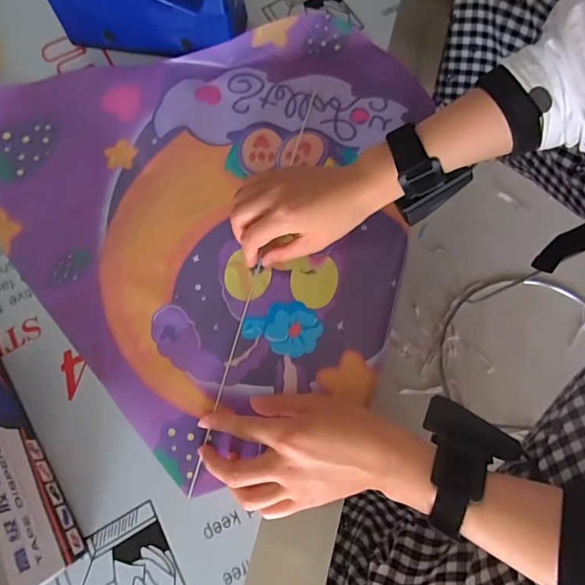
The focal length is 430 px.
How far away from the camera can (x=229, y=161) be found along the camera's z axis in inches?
18.05

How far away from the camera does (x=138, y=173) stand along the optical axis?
18.21 inches

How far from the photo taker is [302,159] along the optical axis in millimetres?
458

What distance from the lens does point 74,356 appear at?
0.409 meters

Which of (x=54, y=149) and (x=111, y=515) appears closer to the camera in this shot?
(x=111, y=515)

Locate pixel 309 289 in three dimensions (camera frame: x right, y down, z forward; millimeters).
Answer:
(17, -4, 463)

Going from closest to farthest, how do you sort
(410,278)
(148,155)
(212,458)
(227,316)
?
(212,458) → (227,316) → (148,155) → (410,278)

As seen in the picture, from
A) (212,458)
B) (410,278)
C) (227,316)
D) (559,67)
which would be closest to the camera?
(559,67)

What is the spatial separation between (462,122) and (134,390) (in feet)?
1.205

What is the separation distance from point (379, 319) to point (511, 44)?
34.0 centimetres

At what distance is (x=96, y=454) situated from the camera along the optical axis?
1.274ft

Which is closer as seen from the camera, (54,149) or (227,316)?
(227,316)

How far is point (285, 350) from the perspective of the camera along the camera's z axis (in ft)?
1.344

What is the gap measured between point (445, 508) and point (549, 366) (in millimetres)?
680

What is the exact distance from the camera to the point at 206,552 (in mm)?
369

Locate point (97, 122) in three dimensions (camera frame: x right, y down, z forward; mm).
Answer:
(-223, -194, 477)

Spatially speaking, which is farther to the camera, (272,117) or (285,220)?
(272,117)

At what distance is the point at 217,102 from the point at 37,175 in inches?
8.52

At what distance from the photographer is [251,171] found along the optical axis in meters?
0.456

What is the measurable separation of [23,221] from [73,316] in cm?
12.4

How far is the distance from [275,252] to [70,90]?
1.066 feet

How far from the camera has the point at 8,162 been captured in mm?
463

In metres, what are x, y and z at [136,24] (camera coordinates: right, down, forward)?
(-0.174, -0.298, 0.460)
